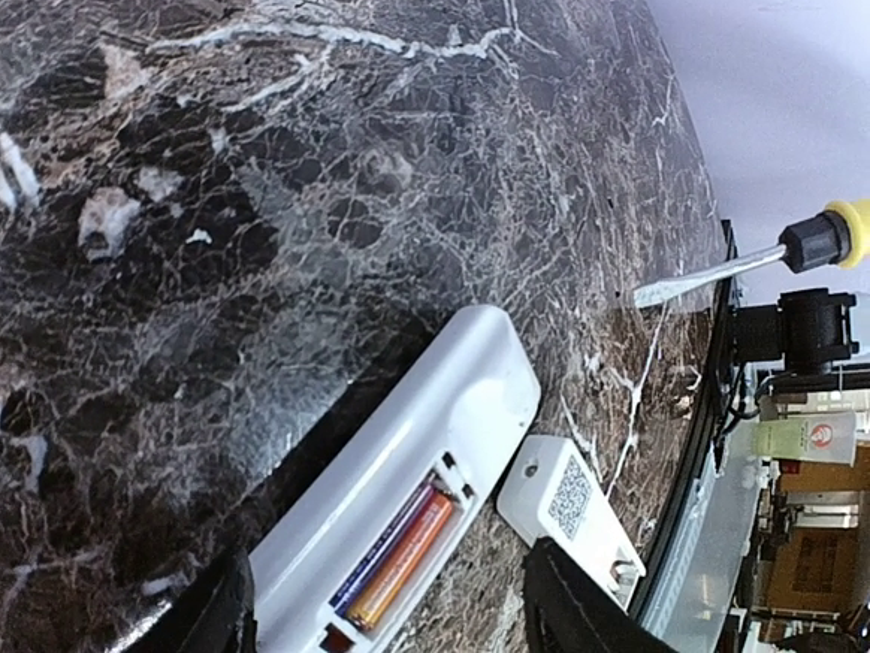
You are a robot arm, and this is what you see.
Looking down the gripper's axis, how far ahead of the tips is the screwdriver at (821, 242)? 0.036 m ahead.
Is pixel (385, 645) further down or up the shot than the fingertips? In the shot, pixel (385, 645) appears further down.
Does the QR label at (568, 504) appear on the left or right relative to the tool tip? Right, as far as I can tell.
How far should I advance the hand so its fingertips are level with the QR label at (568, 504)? 0.065 m more.
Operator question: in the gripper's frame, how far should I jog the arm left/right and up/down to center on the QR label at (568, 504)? It's 0.069 m right and 0.056 m down in the gripper's frame.
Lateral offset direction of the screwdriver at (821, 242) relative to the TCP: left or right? Confirmed: right.
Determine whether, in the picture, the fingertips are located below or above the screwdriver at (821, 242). In the picture, the fingertips are below the screwdriver at (821, 242).
